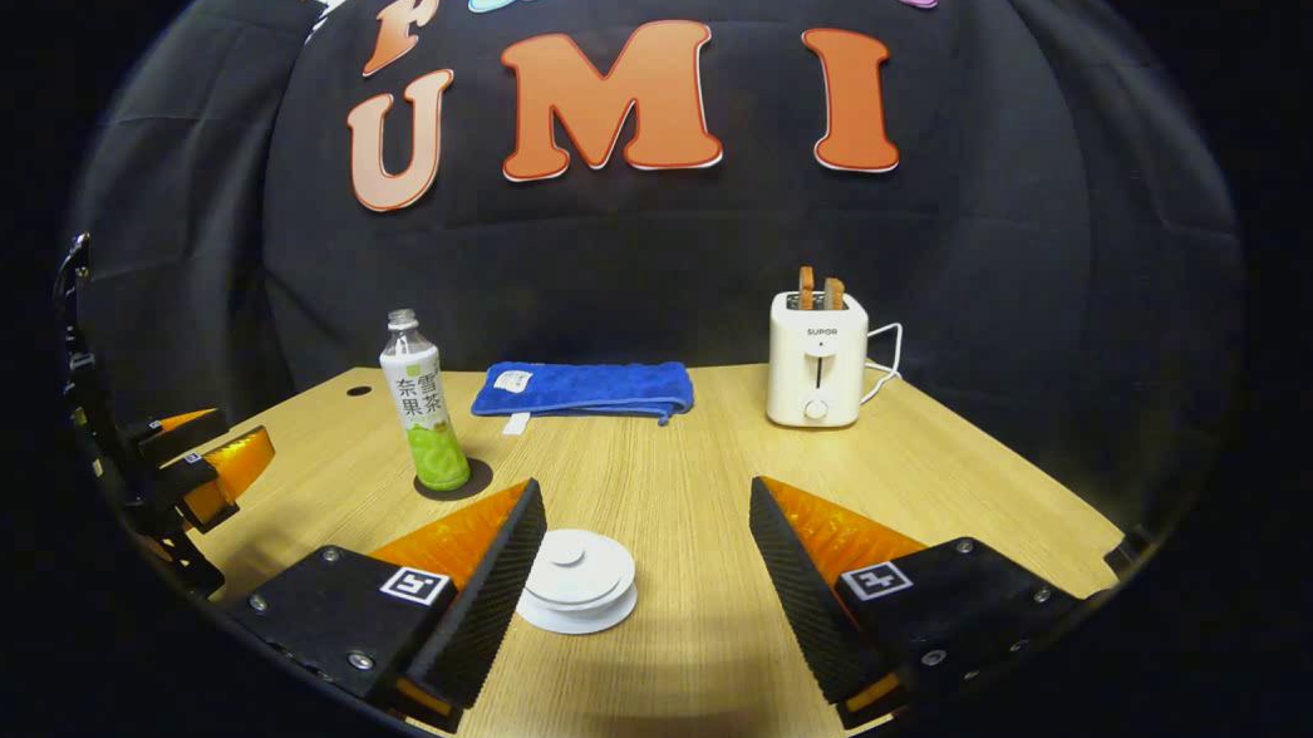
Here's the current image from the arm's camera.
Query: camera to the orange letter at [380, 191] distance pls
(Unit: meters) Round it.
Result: about 0.66 metres
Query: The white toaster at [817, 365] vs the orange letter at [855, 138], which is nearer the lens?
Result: the white toaster
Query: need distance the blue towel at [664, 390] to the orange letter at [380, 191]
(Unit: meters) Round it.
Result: about 0.69 metres
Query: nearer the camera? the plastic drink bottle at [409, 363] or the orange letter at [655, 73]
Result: the plastic drink bottle
